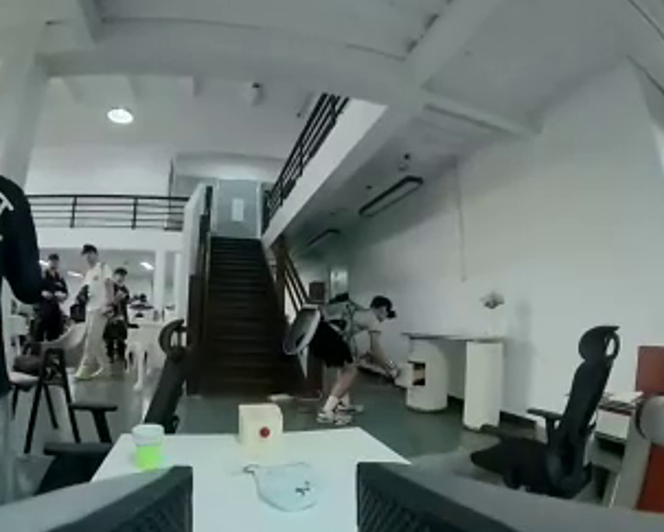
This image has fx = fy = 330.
Would you say the surface at 478,49 sits under 4 metres away from the camera? Answer yes or no.
Answer: Yes.
How long would a straight line from the pouch at 283,484 to the surface at 38,460 be in metres? Just the number.
Answer: 1.58
Tell me if the pouch at 283,484 is beyond 1 metre from the camera. Answer yes or no.
Answer: No.
